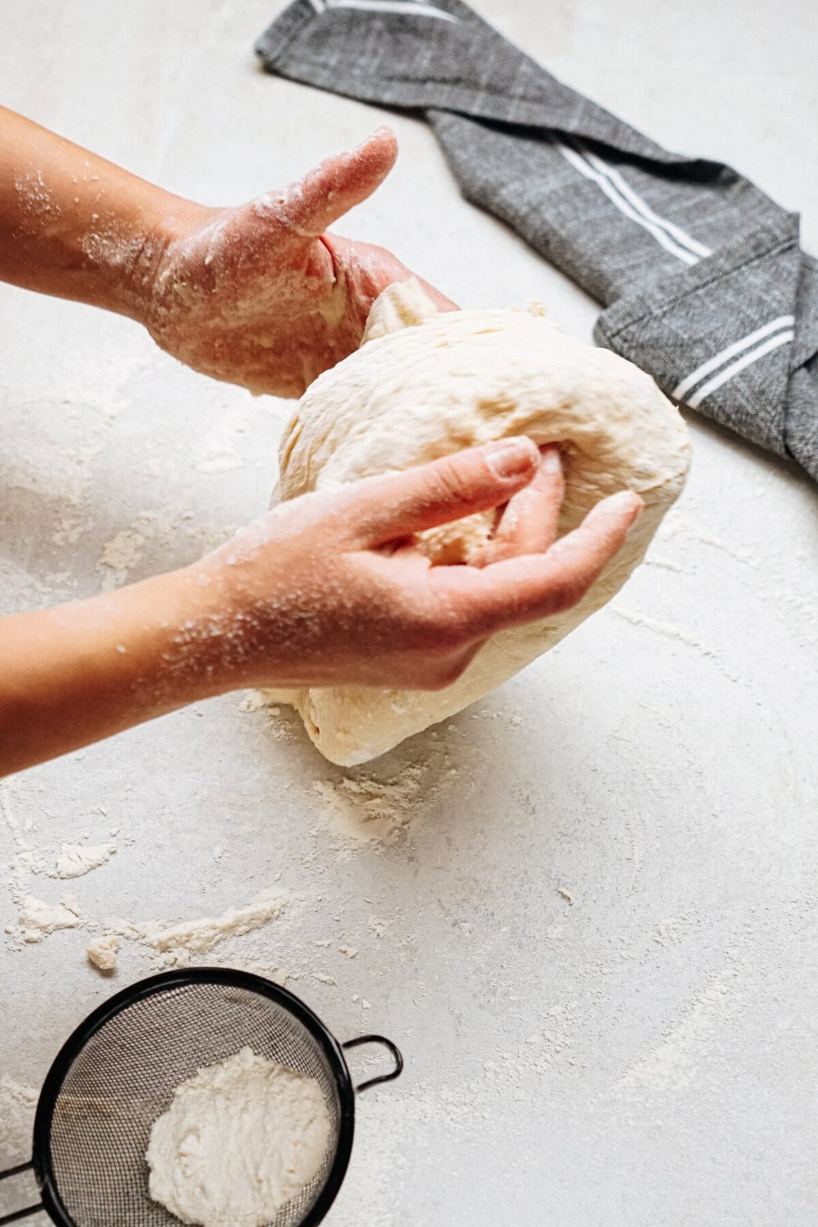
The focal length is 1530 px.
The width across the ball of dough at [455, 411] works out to 140 millimeters.
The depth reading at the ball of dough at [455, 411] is 558 millimeters.
